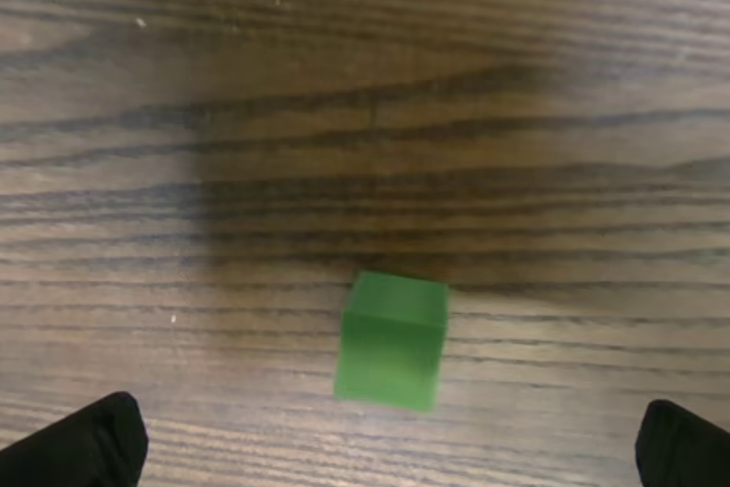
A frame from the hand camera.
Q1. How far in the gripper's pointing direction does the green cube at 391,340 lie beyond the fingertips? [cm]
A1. ~2.5 cm

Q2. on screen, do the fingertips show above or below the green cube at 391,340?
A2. below

